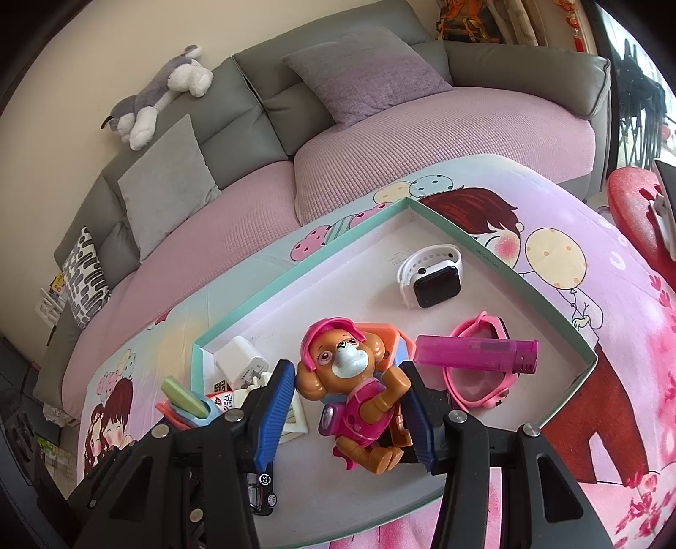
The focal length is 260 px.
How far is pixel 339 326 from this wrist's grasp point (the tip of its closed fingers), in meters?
0.02

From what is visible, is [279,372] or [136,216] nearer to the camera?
[279,372]

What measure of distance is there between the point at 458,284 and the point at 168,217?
0.86 meters

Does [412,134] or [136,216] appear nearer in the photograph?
[412,134]

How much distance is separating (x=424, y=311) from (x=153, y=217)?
888 mm

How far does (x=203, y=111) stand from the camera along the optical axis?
0.67m

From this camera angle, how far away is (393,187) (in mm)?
325

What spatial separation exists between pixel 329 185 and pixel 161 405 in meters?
0.42

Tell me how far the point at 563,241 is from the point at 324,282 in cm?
23.9

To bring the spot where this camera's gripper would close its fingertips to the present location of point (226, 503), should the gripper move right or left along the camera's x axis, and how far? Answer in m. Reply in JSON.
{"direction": "left", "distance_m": 0.028}

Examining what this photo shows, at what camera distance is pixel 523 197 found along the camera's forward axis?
21.3cm

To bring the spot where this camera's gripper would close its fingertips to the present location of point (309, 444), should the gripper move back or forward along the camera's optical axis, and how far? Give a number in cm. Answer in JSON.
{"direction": "forward", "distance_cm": 4.3}

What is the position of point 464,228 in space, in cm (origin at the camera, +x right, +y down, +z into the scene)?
(11.8, -6.8, 22.6)

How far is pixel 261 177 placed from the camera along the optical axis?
68.6 centimetres

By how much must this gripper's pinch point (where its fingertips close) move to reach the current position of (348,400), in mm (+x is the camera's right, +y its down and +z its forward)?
(1, 8, -23)

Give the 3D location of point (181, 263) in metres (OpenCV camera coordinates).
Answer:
(-0.370, -0.081, 0.513)

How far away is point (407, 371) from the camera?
0.10m

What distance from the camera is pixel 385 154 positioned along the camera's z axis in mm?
409

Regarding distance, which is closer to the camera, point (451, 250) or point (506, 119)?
point (451, 250)

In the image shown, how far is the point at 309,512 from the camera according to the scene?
14.0 centimetres

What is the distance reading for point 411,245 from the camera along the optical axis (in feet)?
0.80

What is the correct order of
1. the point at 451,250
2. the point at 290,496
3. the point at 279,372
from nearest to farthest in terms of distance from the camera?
the point at 279,372 → the point at 290,496 → the point at 451,250

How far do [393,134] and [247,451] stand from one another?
555mm

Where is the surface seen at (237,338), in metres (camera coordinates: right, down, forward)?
(-0.101, 0.039, 0.235)

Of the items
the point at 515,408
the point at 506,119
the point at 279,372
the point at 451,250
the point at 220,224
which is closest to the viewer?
the point at 279,372

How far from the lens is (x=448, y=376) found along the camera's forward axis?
0.486 ft

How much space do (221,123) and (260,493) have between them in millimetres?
1046
